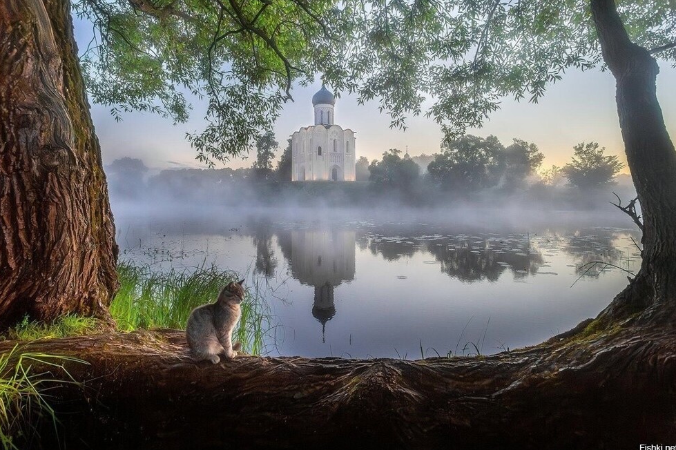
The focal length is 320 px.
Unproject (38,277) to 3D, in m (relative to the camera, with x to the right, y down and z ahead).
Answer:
(-2.02, 0.35, 2.18)

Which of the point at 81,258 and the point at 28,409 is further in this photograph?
the point at 81,258

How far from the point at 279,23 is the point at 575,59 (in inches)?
153

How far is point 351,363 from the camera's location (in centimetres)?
156

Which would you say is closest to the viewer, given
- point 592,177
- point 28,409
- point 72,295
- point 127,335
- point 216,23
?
point 28,409

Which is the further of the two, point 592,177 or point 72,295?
point 592,177

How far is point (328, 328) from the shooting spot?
214 inches

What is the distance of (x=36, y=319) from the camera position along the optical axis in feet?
7.23

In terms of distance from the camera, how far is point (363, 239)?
14.6m

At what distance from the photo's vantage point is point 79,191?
2.34 m

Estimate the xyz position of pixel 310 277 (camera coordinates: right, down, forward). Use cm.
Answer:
(-73, 139, 855)

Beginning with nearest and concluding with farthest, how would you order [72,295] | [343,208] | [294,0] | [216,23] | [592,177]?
[72,295]
[294,0]
[216,23]
[592,177]
[343,208]

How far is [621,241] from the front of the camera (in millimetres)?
11723

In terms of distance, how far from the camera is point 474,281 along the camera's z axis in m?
7.86

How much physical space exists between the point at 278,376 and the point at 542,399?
1110 millimetres

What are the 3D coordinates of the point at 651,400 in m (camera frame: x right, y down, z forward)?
(1.20, 0.67, 1.24)

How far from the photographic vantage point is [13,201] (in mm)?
2027

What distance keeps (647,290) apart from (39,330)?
373 centimetres

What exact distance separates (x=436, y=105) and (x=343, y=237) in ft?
36.3

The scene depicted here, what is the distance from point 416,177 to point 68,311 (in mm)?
17724

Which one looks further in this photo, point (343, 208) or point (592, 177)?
point (343, 208)

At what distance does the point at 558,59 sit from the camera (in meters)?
4.20

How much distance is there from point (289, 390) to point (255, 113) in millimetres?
4673
